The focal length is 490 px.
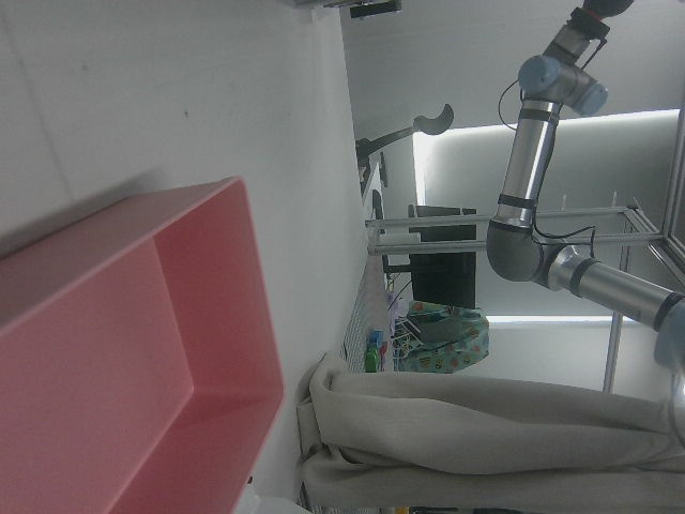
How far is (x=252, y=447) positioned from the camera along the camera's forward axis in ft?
1.452

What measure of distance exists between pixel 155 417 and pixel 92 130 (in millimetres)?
261

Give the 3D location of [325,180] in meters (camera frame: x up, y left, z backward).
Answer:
(0.173, 0.045, -1.148)

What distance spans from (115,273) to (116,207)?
0.057 meters

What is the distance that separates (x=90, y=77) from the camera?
0.395 metres

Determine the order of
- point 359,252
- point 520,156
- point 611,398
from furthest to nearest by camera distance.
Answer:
point 359,252 → point 520,156 → point 611,398

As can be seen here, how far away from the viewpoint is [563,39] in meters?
1.105

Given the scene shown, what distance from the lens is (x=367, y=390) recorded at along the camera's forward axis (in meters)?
0.916

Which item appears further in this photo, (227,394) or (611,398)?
(611,398)

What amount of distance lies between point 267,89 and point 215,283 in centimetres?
42.5

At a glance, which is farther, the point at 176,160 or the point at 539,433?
the point at 539,433

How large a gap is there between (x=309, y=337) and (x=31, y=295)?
76.2 cm

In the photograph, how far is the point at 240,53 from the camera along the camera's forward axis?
2.265 feet

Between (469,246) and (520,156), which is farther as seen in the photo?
(469,246)

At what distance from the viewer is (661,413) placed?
0.852 metres

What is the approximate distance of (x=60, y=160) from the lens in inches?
14.26

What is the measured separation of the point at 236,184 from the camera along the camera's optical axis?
432 mm

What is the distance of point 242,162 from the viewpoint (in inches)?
26.81

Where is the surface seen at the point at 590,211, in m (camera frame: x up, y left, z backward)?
(0.156, -0.881, -1.776)

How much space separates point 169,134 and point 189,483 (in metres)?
0.331

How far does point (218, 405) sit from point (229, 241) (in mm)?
177

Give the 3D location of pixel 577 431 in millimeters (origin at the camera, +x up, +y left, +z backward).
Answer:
(-297, -391, -832)

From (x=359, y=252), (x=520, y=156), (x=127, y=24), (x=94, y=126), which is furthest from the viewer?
(x=359, y=252)
